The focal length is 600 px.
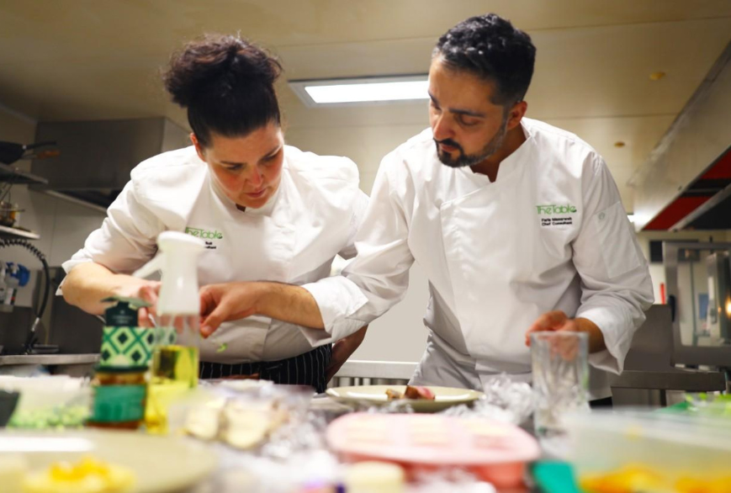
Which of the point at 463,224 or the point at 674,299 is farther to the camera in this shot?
the point at 674,299

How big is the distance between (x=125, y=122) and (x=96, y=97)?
1.31 feet

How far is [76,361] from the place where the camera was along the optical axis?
11.1ft

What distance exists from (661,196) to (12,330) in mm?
4995

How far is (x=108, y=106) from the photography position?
4.38m

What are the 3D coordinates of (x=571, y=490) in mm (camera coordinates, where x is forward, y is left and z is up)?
(499, -172, -203)

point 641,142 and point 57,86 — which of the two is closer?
point 57,86

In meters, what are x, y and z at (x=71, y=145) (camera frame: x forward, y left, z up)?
(4.64, 2.29, 0.79)

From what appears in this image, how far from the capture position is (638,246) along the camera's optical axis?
4.44ft

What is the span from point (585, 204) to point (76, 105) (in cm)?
413

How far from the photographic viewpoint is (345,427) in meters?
0.65

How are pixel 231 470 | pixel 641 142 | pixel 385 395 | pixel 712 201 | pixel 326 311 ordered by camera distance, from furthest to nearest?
pixel 641 142 → pixel 712 201 → pixel 326 311 → pixel 385 395 → pixel 231 470

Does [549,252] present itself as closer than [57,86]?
Yes

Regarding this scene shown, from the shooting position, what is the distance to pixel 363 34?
3.32 metres

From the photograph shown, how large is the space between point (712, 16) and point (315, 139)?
2.98 meters

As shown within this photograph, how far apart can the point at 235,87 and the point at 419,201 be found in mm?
490

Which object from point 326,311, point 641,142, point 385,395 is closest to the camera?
point 385,395

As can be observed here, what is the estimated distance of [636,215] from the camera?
6312mm

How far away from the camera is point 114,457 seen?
54 cm

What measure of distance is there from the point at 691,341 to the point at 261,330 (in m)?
3.87

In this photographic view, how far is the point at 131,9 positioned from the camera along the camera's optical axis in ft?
10.1

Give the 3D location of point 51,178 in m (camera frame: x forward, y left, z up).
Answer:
(4.58, 2.40, 0.52)

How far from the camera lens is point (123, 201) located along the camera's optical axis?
1423mm
